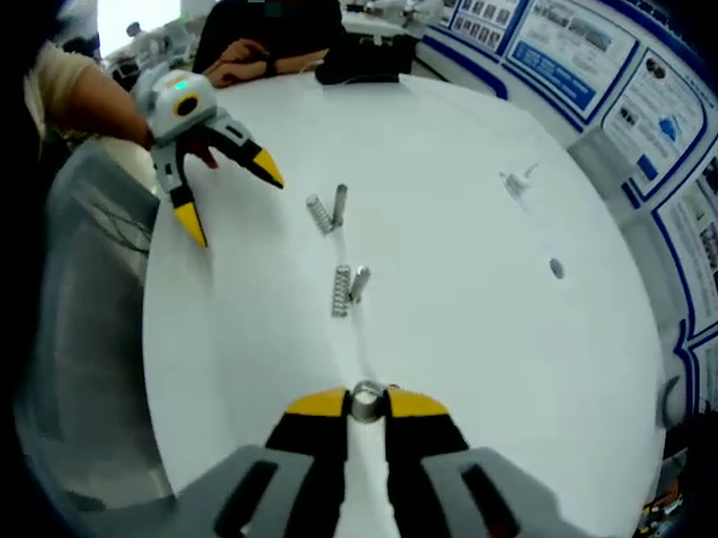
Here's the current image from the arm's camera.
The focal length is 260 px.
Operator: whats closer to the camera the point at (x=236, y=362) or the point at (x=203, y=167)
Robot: Going with the point at (x=236, y=362).
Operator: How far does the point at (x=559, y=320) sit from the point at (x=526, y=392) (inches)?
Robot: Around 5.3 inches, point to point.
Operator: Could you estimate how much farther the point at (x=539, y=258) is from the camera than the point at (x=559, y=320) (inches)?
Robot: By about 1.9 inches.
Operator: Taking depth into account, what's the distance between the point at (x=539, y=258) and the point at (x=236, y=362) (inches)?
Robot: Somewhere around 17.5 inches.
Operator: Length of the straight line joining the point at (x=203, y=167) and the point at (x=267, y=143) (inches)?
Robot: approx 4.3 inches
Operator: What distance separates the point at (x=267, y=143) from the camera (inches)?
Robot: 14.0 inches.
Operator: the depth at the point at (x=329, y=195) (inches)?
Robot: 12.6 inches or so.
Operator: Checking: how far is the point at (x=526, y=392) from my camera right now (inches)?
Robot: Roughly 9.3 inches from the viewpoint.
